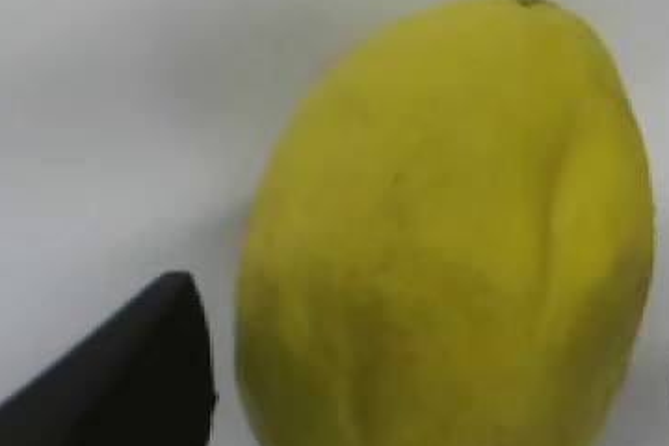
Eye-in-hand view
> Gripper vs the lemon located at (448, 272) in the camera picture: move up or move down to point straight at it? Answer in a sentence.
The answer is up.
